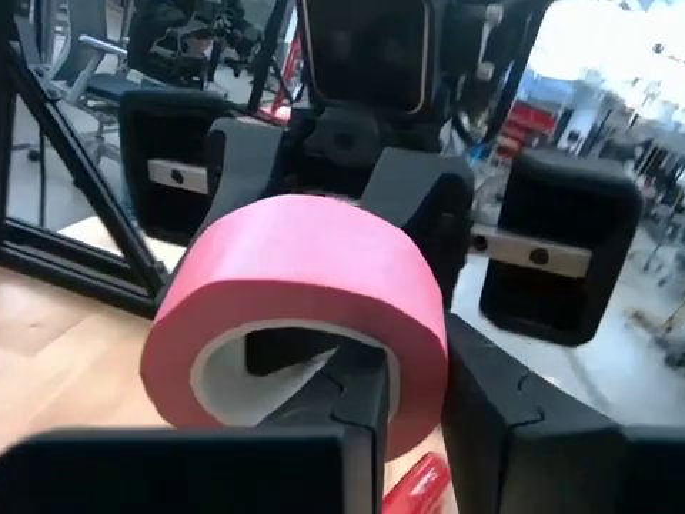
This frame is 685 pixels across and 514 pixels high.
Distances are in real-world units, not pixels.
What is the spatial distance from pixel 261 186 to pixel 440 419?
0.309 ft

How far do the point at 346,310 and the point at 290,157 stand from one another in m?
0.102

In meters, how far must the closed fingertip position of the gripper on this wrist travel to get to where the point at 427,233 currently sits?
0.042

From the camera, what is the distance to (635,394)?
2.586 m

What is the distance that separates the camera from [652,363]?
3092mm

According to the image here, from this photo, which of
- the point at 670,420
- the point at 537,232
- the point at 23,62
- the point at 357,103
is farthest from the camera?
the point at 670,420

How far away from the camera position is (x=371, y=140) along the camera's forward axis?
0.561 ft

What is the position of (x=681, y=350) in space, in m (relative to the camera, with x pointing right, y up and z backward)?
(2.560, -0.706, -3.325)

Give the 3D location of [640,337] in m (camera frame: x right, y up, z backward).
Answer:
(2.341, -0.634, -3.489)

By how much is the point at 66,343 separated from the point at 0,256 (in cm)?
15.6

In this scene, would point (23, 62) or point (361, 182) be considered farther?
point (23, 62)

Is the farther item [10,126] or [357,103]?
[10,126]

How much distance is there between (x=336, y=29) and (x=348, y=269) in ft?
0.391

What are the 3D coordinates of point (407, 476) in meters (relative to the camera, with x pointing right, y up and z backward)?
(0.052, -0.173, -0.363)

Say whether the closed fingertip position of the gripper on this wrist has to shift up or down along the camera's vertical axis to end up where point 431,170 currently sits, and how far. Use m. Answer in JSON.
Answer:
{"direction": "up", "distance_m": 0.045}

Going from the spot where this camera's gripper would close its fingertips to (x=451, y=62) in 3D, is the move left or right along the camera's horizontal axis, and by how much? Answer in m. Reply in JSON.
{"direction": "right", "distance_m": 0.024}

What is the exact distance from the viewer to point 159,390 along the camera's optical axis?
96mm

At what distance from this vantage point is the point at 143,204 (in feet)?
0.660

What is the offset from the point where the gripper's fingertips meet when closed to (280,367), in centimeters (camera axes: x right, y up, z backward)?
(-3.2, -1.0, -0.9)

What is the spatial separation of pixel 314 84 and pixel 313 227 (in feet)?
0.364

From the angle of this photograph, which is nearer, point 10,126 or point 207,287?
point 207,287

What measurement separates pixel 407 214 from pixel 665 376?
11.954 feet

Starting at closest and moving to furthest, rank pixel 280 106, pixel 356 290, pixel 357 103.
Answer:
pixel 356 290 < pixel 357 103 < pixel 280 106

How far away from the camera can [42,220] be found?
576 millimetres

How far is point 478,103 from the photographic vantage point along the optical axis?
17.5 centimetres

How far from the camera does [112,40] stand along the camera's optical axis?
2.576m

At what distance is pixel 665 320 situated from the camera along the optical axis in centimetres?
380.0
